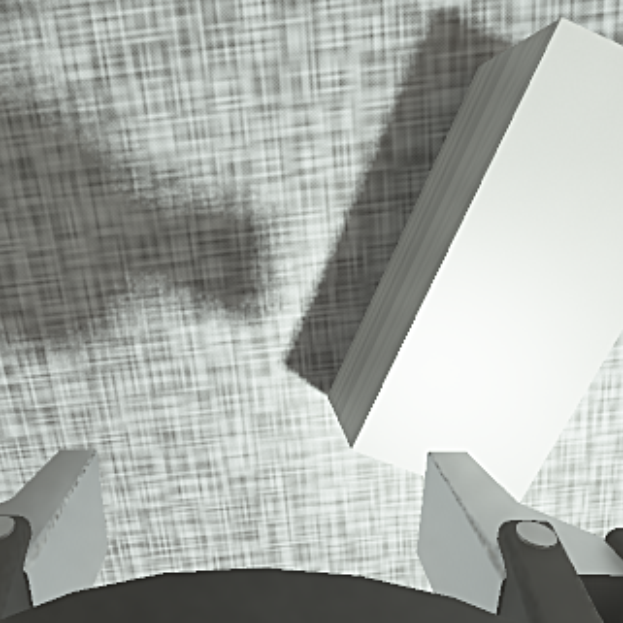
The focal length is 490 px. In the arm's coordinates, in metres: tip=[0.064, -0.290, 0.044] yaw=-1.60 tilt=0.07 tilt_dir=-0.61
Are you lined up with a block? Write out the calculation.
Block: pixel (528, 251)
Going straight down, the gripper lands at: (251, 365)
Offset right in the image ≈ 0.069 m
Offset up in the image ≈ 0.042 m
Image right, in the arm's axes = (cos(yaw), sin(yaw)) = (cos(-1.60), sin(-1.60)) = (-0.029, -1.000)
Image up, in the arm's axes = (-sin(yaw), cos(yaw)) = (1.000, -0.029)
Move = offset right · image right + offset up · image up = 0.069 · (-0.029, -1.000) + 0.042 · (1.000, -0.029) = (0.040, -0.070) m
New position = tip + move = (0.064, -0.290) + (0.040, -0.070) = (0.104, -0.360) m
Distance to move = √(0.040² + (-0.070)²) = 0.081 m
Lined up (within 0.02 m)? 0.081 ≥ 0.02, so no
